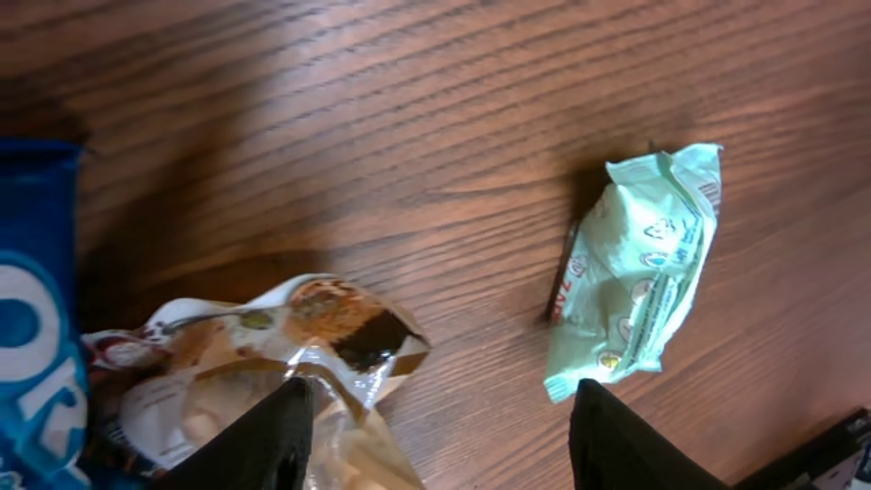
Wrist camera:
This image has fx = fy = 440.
**Robot, is the blue packet @ (34, 353) under 0.2 metres from your finger tips?**
yes

**Find: distance between gripper tips and the mint packet @ (641, 272).**
0.130 metres

**To get my fingers lined up with the tan cookie packet @ (272, 353), which way and how far do I move sideways?**
left 0.044 metres

**Along the line the hand is pointing, how far ahead of the fingertips does the tan cookie packet @ (272, 353) lie?**
0.023 metres

